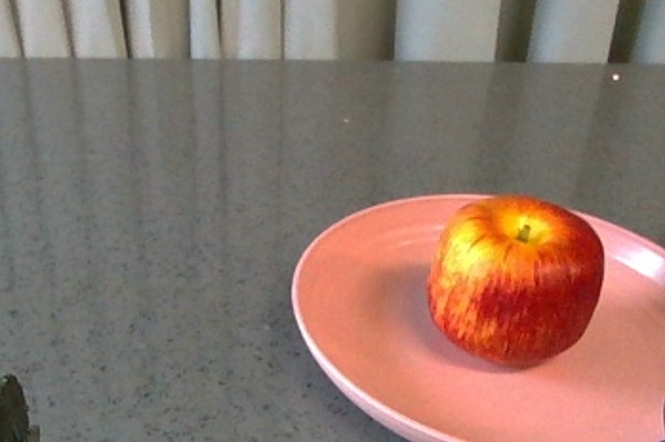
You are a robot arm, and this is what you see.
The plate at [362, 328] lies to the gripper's right.
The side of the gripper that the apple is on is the right.
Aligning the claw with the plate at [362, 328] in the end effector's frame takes 1 inch to the right and 6 inches down.
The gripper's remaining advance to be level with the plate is 8 inches.
